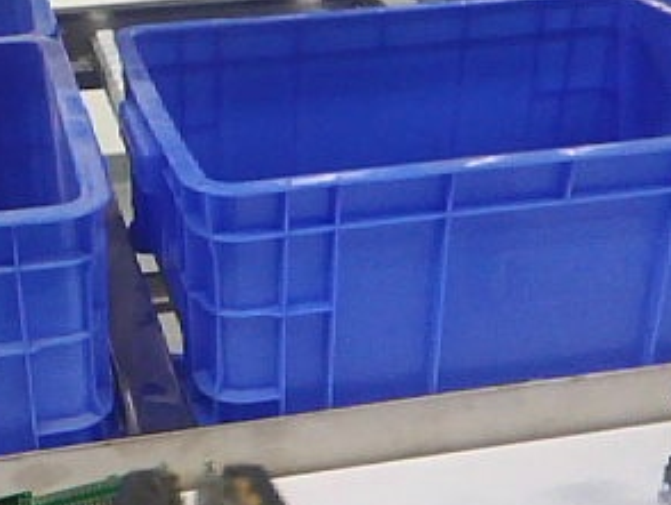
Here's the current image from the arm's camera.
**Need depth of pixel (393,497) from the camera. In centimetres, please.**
Looking through the camera, pixel (393,497) is about 63.5 centimetres away.

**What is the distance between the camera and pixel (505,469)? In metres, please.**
Pixel (505,469) has a depth from the camera of 0.664 metres.

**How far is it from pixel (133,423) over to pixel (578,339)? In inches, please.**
Straight-line distance, pixel (133,423) to pixel (578,339): 10.8 inches.

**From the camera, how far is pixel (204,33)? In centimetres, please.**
In this image, the depth of pixel (204,33) is roughly 85.7 centimetres.

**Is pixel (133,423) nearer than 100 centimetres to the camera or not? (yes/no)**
Yes

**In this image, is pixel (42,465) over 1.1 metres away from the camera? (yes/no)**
No

